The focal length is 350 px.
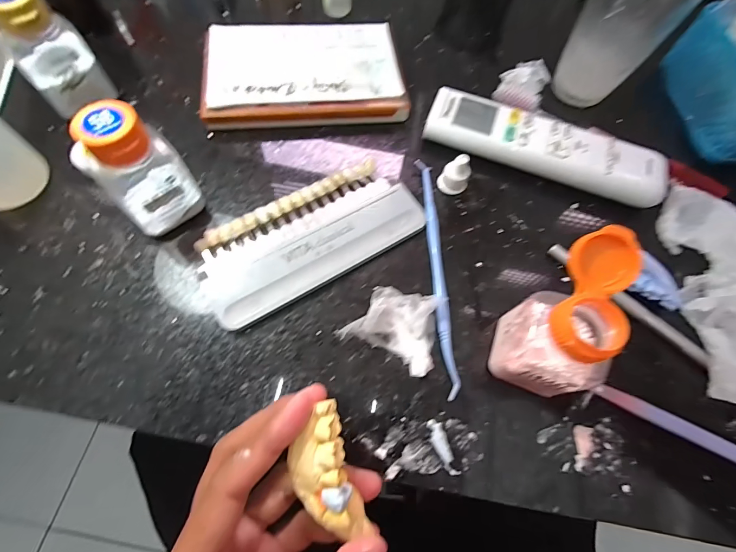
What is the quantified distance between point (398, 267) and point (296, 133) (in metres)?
0.13

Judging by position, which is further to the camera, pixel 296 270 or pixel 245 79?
pixel 245 79

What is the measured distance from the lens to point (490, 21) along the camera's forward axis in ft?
1.45

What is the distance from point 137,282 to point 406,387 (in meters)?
0.17

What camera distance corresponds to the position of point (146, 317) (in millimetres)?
208

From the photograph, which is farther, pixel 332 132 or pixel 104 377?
pixel 332 132

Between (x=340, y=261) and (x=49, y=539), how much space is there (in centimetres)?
106.5

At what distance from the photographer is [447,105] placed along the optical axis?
0.27 m

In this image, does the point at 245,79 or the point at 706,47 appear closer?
the point at 245,79

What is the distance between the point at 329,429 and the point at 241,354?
0.08 meters

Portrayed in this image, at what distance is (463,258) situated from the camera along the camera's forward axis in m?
0.24

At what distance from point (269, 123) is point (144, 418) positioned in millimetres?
209

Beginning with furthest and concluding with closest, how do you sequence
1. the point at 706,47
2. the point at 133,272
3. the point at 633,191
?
the point at 706,47
the point at 633,191
the point at 133,272

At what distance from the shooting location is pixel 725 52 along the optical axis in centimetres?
30.0

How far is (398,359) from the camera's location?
8.21 inches

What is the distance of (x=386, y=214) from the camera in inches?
9.54

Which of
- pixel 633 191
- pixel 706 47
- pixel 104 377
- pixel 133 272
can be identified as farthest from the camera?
pixel 706 47

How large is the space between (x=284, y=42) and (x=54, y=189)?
0.654 feet

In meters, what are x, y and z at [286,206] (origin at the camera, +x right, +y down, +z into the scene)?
(-0.054, -0.047, 0.237)

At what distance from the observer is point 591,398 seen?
0.21 metres

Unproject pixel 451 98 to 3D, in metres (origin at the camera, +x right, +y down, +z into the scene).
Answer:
(0.064, -0.137, 0.273)

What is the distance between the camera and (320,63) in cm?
27.5

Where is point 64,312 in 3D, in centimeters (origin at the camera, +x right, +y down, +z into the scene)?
(-17.6, 2.1, 20.5)
